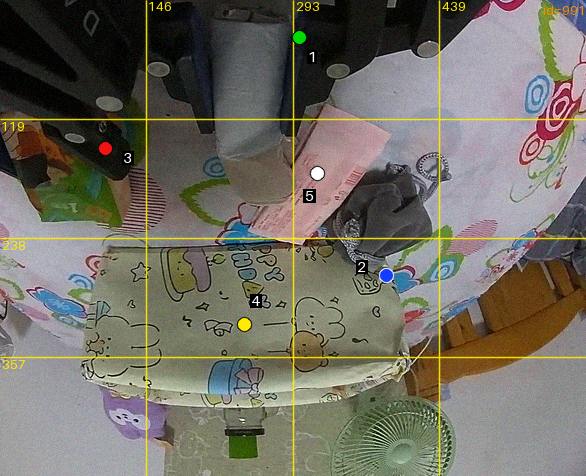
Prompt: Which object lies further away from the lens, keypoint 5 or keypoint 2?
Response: keypoint 2

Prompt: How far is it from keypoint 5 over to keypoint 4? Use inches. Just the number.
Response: 3.6

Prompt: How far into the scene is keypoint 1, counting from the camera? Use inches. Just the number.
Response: 2.6

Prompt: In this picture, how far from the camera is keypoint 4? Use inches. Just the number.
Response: 6.4

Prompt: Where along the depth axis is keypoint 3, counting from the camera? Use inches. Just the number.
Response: 3.6

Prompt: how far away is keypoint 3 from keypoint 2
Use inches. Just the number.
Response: 6.8

